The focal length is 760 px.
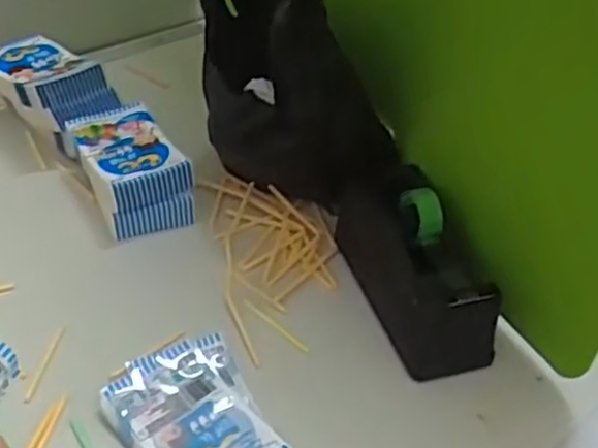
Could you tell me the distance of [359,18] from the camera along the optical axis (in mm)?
598

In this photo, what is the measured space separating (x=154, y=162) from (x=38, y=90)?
0.122 m

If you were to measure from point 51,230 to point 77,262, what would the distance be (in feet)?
0.162

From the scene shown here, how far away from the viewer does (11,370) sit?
395mm

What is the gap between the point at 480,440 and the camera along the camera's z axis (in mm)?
489

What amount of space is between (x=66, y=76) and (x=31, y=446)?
0.324 m

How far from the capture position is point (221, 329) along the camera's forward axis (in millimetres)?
528

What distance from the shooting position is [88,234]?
0.593 meters

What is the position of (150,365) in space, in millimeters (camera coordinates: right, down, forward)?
(-96, 91, 485)

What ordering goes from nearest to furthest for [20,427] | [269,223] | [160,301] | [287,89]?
[20,427] < [287,89] < [160,301] < [269,223]

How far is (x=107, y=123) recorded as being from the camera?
628 mm

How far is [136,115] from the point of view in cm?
63.7

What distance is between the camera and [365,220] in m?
0.546

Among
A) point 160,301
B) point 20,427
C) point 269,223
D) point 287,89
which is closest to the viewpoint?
point 20,427

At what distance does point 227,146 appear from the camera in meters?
0.586

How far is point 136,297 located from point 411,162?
22.9 cm

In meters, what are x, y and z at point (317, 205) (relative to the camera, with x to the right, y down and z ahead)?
(0.015, -0.015, 0.637)

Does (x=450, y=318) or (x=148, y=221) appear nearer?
(x=450, y=318)

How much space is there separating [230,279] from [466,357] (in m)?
0.175

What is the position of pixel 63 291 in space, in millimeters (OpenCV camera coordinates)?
(-173, 50, 552)

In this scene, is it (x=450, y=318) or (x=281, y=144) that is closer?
(x=450, y=318)

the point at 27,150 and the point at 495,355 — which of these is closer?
the point at 495,355

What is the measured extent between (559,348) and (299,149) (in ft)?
0.732
